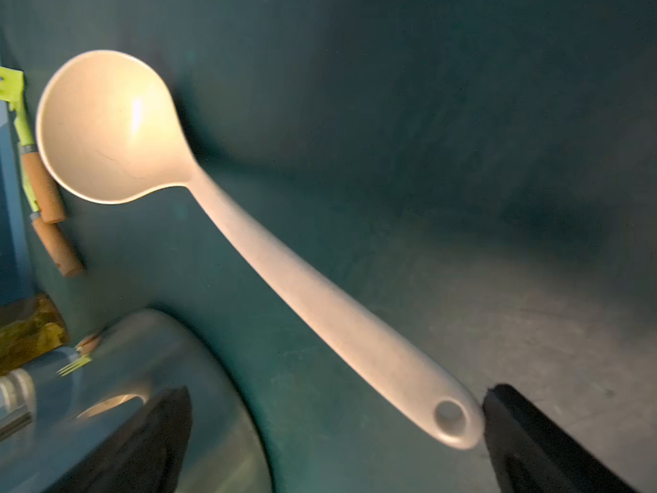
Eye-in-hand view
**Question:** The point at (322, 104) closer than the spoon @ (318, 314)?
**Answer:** no

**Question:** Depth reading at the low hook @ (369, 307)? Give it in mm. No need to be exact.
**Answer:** not found

